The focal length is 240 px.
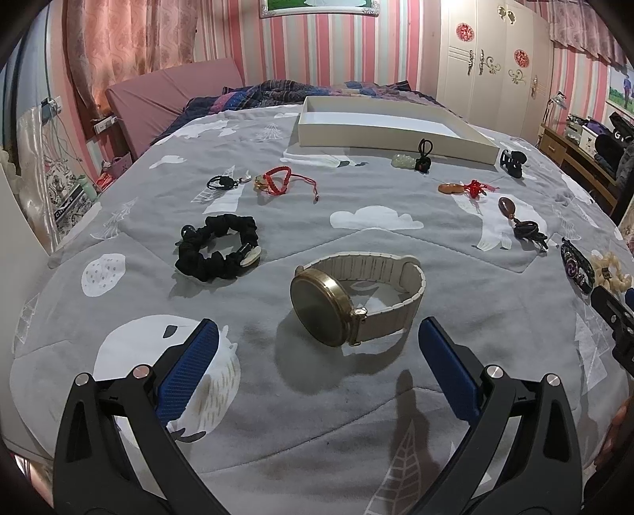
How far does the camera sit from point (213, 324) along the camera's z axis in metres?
0.108

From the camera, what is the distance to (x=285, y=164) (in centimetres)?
27.9

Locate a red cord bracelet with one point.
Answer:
[277, 180]

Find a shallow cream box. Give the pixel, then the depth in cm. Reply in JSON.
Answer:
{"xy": [380, 129], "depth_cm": 29.5}

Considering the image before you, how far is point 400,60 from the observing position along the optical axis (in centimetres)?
208.7

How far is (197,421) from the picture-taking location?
0.307 ft

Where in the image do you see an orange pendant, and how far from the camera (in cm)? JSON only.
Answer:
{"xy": [462, 188], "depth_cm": 23.8}

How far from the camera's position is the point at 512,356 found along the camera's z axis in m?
0.109

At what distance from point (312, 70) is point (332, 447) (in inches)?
124.52

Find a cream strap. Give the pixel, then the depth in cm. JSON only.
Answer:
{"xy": [390, 321], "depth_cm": 11.5}

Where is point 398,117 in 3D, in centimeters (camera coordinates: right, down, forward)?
(18.0, -29.9, 45.9)

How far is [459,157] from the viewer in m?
0.314

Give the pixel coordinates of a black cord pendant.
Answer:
[224, 182]

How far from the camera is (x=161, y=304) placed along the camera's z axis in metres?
0.146

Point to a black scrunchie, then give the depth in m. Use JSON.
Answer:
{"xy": [216, 254], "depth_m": 0.160}

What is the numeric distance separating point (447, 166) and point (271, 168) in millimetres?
238

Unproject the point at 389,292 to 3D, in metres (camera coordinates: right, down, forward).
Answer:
(0.047, 0.026, 0.153)

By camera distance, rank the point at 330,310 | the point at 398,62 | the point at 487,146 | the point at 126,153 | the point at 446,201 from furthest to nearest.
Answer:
the point at 398,62
the point at 126,153
the point at 487,146
the point at 446,201
the point at 330,310

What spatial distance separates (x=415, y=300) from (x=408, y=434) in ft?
0.228

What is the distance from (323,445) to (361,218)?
171mm

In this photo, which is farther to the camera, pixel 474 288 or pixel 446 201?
pixel 446 201

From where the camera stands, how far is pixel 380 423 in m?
0.094

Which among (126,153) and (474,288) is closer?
(474,288)
